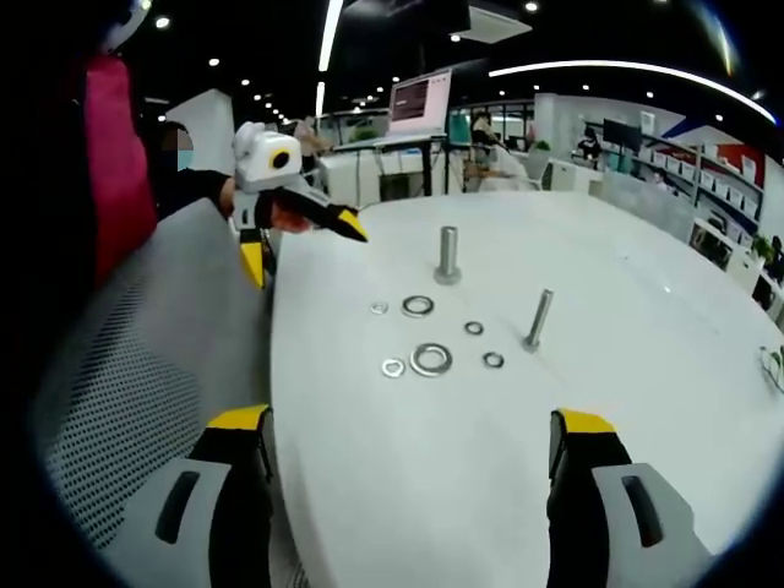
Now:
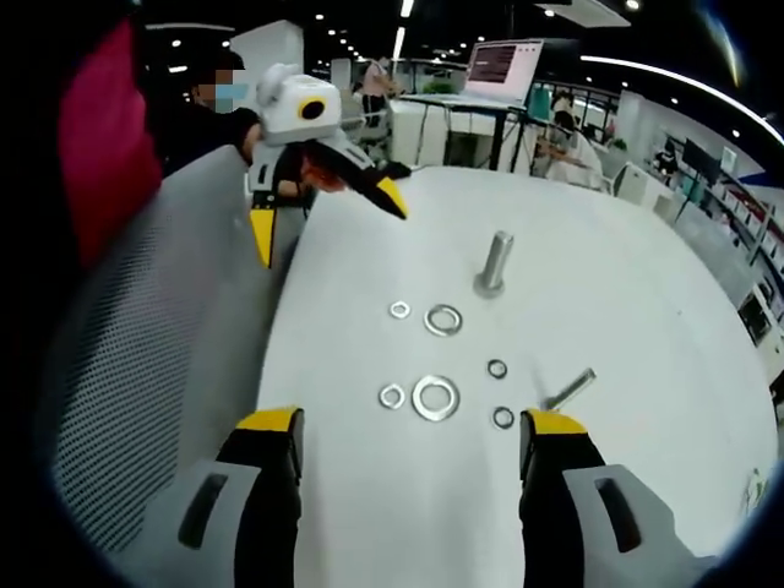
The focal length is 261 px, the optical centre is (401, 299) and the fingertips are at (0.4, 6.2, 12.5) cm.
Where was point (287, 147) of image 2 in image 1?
[260, 195]
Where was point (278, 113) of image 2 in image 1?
[253, 164]
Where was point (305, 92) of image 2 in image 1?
[274, 145]
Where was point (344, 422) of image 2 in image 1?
[356, 397]
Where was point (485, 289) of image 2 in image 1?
[445, 277]
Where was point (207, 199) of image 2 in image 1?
[196, 241]
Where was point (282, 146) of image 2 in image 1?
[257, 193]
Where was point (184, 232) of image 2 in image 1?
[183, 265]
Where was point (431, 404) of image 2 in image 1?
[428, 365]
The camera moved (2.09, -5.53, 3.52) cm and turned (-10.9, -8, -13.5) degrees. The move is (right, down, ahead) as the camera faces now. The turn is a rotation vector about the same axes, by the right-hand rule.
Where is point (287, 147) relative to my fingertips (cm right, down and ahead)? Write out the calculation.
Match in image 1: (260, 195)
Lens distortion: large, but it has little effect on this depth
Corrected for the turn = (260, 195) rotated by (10.9, 8, 13.5) degrees = (326, 112)
Parallax in x = 326 - 287 = 39 px
Pixels from centre = 326 - 401 = -75 px
Depth = (focal length * move right - pixels from centre * move ahead) / parallax = (261 * 2.09 - (-75) * 3.52) / 39 = (545.49 - (-264)) / 39 = 809.49 / 39 = 20.8 cm
Right of the camera ≈ -11.3 cm
Down from the camera ≈ -15.0 cm
From the fingertips = (right, down, depth) - fingertips = (-11.3, -15.0, 20.8) - (0.4, 6.2, 12.5) = (-11.7, -21.2, 8.3) cm
Is that point where the fingertips would close? no
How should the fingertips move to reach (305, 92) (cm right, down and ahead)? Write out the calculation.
Match in image 1: (274, 145)
Lens distortion: large, but it has little effect on this depth
Corrected for the turn = (274, 145) rotated by (10.9, 8, 13.5) degrees = (349, 54)
Parallax in x = 349 - 305 = 44 px
Pixels from centre = 349 - 401 = -52 px
Depth = (focal length * move right - pixels from centre * move ahead) / parallax = (261 * 2.09 - (-52) * 3.52) / 44 = (545.49 - (-183.04)) / 44 = 728.53 / 44 = 16.6 cm
Right of the camera ≈ -8.6 cm
Down from the camera ≈ -18.5 cm
From the fingertips = (right, down, depth) - fingertips = (-8.6, -18.5, 16.6) - (0.4, 6.2, 12.5) = (-9.0, -24.7, 4.1) cm
Is that point where the fingertips would close? no
